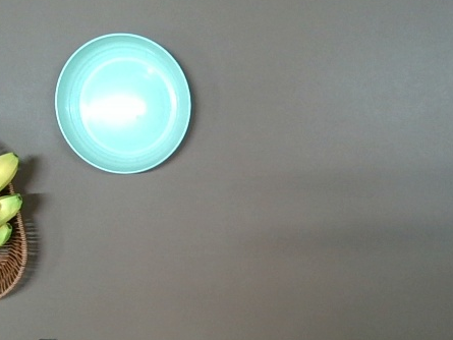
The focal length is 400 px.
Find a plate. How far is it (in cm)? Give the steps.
Pixel: (122, 91)
Opposite edges: (123, 34), (123, 173)
Span in pixels = 173 − 34 = 139 px
Real span ≈ 19.8 cm
Distance = focal length × real span ÷ span in pixels = 400 × 19.8 ÷ 139 = 57.0 cm
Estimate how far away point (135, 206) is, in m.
0.627
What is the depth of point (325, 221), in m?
0.630
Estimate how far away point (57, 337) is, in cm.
67.6
